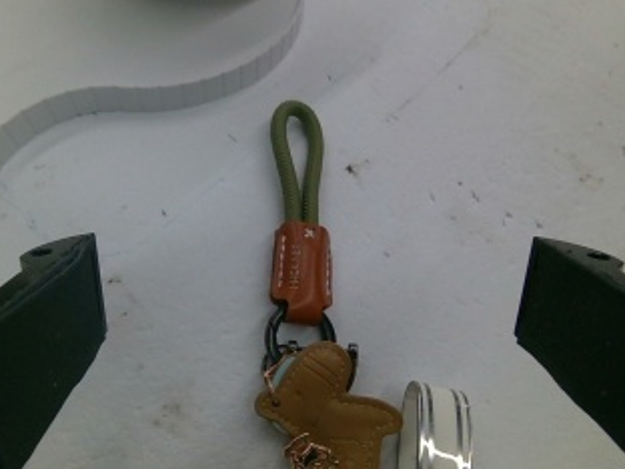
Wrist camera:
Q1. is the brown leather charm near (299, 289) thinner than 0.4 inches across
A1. No.

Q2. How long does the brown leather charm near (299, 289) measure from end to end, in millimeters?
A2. About 39 millimeters.

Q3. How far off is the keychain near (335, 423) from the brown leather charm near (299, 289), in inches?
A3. About 1.8 inches.

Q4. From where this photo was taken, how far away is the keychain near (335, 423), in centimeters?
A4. About 14.4 centimeters.

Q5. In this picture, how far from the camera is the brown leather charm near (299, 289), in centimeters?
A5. About 16.0 centimeters.

